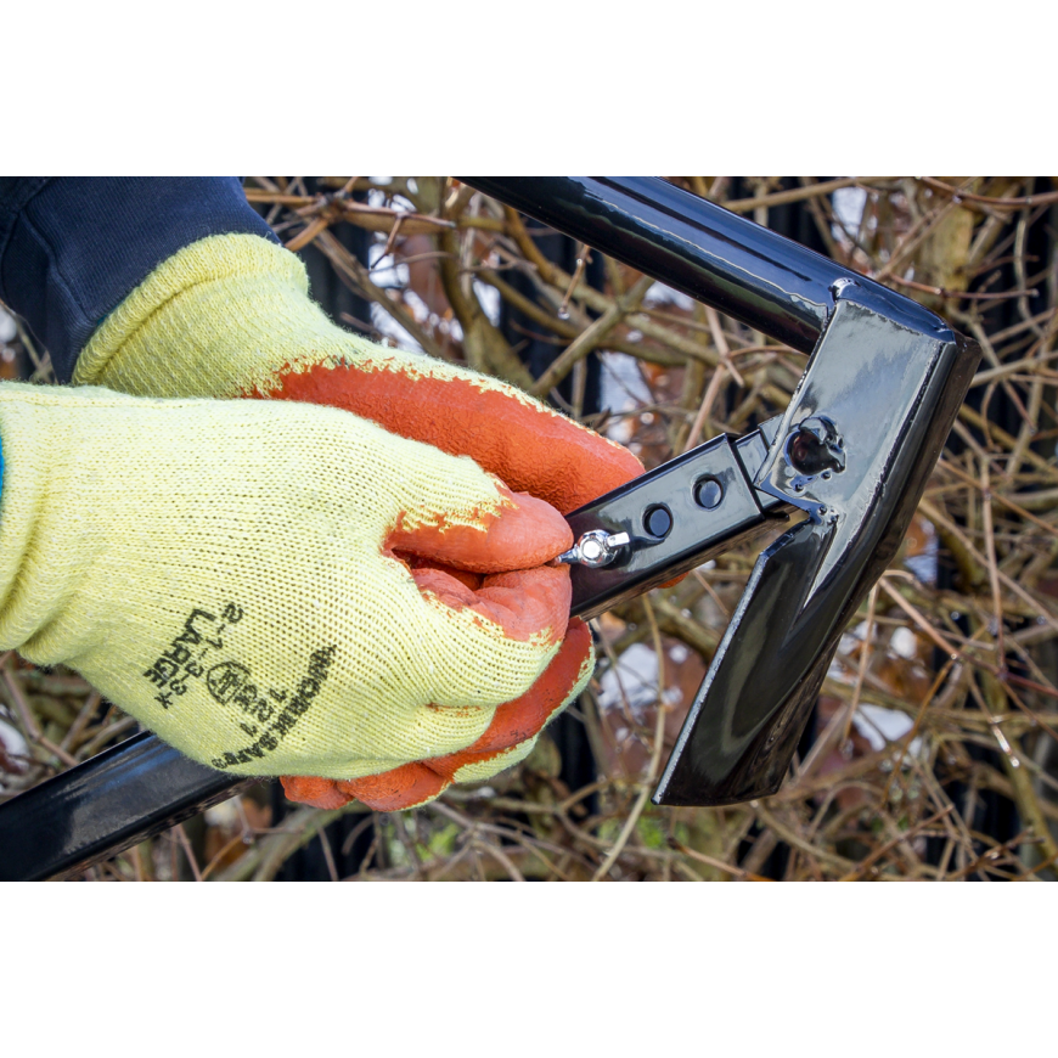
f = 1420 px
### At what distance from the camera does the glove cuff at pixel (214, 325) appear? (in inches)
18.3

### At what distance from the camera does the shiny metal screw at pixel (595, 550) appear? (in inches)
16.8

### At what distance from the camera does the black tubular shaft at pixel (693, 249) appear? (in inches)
16.8

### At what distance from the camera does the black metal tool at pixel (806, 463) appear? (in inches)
16.1

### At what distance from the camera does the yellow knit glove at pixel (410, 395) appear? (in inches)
18.1

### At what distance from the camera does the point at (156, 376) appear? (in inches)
18.7

